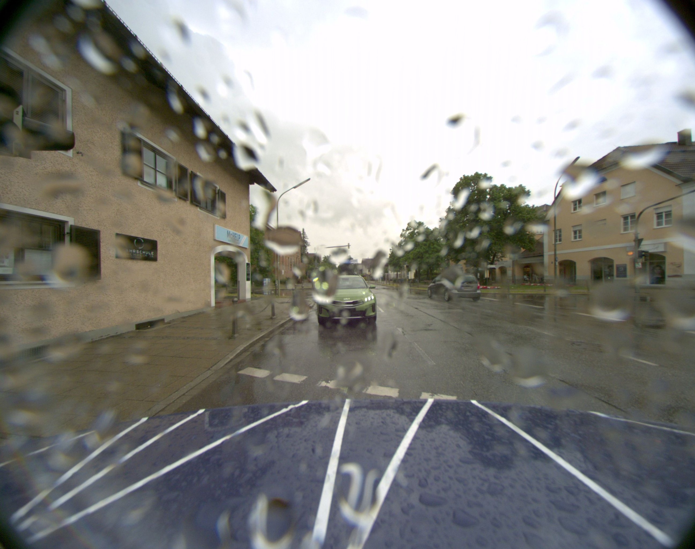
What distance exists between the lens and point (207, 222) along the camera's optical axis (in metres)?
9.62

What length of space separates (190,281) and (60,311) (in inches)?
150

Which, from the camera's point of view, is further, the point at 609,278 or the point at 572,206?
the point at 572,206

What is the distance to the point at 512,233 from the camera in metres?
25.9

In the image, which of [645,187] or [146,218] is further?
[645,187]

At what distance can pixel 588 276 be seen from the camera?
25308 millimetres

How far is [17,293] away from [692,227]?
111 feet

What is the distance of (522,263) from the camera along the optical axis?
116ft

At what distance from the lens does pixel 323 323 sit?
6.94 meters

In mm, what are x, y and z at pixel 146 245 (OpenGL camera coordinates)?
(-5558, 880, -6712)

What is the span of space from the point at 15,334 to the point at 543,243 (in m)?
45.0

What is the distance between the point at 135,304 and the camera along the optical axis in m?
6.50

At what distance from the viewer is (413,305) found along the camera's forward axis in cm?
1266

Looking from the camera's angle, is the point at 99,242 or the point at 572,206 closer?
the point at 99,242

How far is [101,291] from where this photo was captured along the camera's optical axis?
5632mm

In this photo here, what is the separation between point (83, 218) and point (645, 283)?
3630 cm

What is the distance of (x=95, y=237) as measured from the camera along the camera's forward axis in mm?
5468

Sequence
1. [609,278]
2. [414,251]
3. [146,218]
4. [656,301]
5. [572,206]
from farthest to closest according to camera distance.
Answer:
1. [414,251]
2. [572,206]
3. [609,278]
4. [656,301]
5. [146,218]

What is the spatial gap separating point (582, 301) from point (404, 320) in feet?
94.0

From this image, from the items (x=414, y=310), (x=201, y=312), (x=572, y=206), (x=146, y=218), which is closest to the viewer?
(x=146, y=218)

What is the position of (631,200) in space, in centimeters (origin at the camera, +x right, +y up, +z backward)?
(2489, 678, -2151)

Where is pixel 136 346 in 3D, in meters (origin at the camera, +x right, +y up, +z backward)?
(-4.76, -1.55, -5.48)

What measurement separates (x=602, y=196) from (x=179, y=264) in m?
35.3
